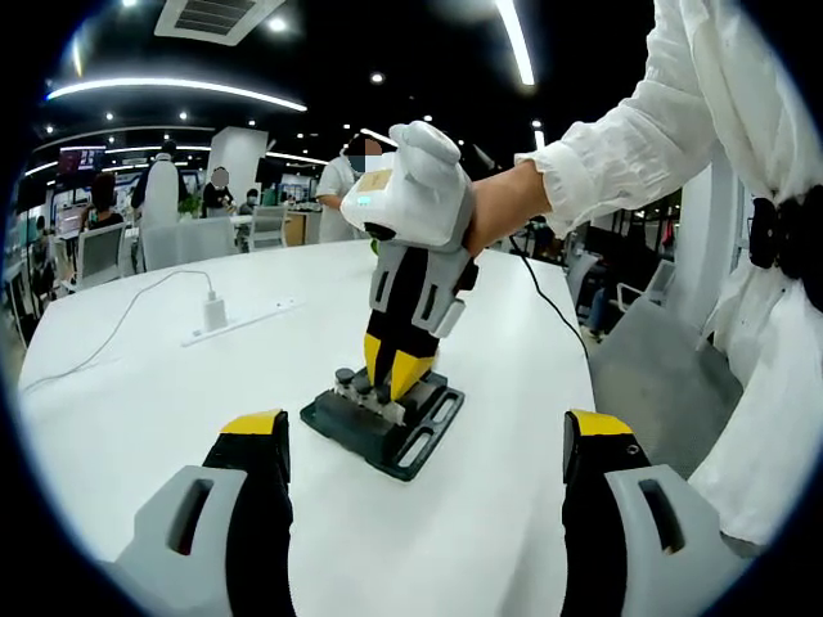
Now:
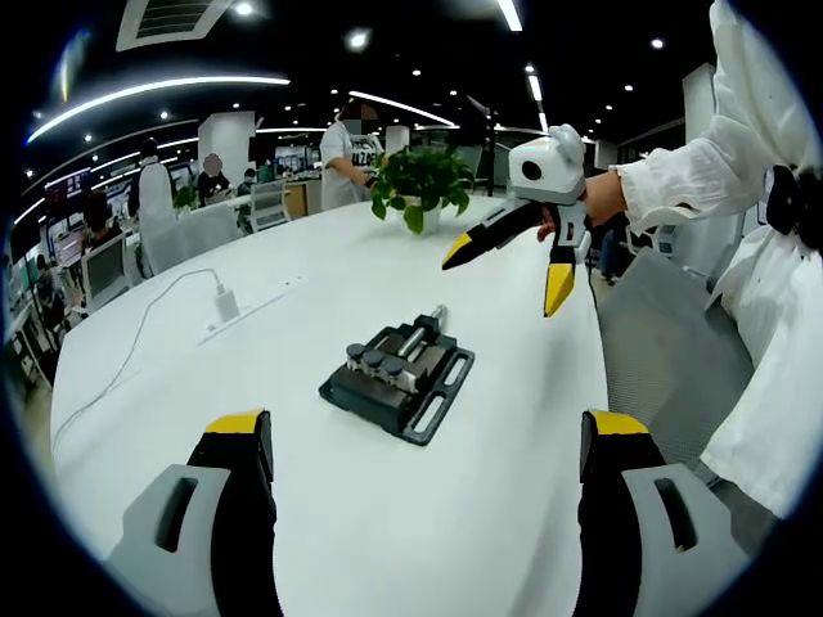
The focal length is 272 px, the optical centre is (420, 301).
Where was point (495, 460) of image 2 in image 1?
[483, 499]
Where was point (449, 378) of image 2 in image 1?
[437, 416]
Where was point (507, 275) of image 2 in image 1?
[499, 323]
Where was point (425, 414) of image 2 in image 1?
[410, 449]
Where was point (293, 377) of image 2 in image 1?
[275, 395]
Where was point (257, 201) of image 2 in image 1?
[258, 223]
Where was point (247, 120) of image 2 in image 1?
[260, 140]
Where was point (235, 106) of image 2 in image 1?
[251, 123]
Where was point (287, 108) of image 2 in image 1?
[299, 136]
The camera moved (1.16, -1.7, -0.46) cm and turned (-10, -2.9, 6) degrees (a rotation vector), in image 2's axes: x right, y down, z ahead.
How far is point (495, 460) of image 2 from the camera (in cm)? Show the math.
Match in image 1: (483, 499)
Lens distortion: too large to triangulate
Depth by eye ≈ 22.0 cm
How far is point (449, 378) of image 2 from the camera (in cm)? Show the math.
Match in image 1: (437, 416)
Lens distortion: too large to triangulate
Depth by eye ≈ 31.9 cm
